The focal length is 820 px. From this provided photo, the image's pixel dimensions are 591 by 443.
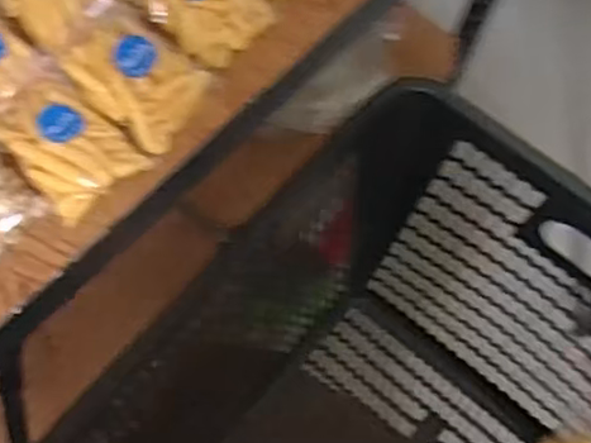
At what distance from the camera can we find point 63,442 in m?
0.531

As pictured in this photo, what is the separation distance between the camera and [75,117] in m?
0.510

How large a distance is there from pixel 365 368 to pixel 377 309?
0.064 meters

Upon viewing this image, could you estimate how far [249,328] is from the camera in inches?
33.35

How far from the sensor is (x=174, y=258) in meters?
0.858

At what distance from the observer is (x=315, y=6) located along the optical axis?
0.578 m

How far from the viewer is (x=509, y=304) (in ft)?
2.467

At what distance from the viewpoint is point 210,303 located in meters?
0.845

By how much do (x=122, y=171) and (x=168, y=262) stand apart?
36.2 cm

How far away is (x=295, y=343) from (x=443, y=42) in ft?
1.273

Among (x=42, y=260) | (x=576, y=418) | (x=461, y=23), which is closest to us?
(x=42, y=260)

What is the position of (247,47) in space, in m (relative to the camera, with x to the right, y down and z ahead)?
(-0.033, -0.119, 0.561)

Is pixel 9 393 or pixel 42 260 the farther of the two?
pixel 9 393

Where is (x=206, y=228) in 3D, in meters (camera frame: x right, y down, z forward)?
(-0.093, 0.007, 0.852)

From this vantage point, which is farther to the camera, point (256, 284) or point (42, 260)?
point (256, 284)

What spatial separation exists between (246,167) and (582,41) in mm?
873

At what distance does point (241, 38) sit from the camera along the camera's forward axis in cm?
55.9

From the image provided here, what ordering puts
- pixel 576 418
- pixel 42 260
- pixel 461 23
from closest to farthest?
pixel 42 260 < pixel 576 418 < pixel 461 23

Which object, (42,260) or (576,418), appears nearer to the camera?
(42,260)

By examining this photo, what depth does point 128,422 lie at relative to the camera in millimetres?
818

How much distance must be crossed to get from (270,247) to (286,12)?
328 mm

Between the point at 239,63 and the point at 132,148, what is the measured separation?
0.326 ft

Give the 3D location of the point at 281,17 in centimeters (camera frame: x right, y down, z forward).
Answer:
(-1.0, -14.1, 57.2)
